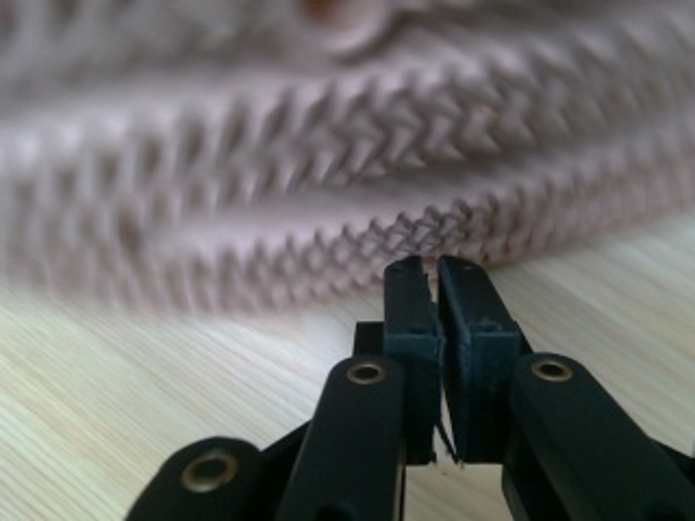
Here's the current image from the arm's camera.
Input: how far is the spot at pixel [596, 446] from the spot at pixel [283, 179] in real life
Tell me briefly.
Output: Just about 91 millimetres.
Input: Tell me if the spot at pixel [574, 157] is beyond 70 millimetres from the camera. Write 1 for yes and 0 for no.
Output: 1
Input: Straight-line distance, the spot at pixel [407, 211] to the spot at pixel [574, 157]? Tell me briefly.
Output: Somewhere around 40 millimetres.
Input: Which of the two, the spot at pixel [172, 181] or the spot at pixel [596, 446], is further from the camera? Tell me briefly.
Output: The spot at pixel [172, 181] is more distant.
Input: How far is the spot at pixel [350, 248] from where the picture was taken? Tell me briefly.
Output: Its depth is about 115 millimetres.
